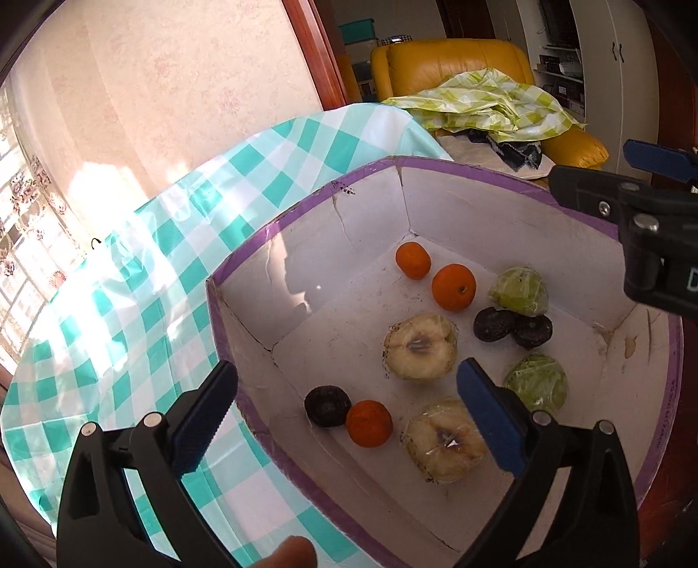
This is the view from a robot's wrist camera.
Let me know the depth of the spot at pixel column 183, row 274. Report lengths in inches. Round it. 17
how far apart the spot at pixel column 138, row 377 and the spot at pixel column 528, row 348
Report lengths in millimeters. 526
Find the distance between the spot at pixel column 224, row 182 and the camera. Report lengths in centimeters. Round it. 47
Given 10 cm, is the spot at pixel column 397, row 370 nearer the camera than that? Nope.
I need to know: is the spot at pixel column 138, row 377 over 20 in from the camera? Nope.
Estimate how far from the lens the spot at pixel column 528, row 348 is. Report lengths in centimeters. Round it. 20
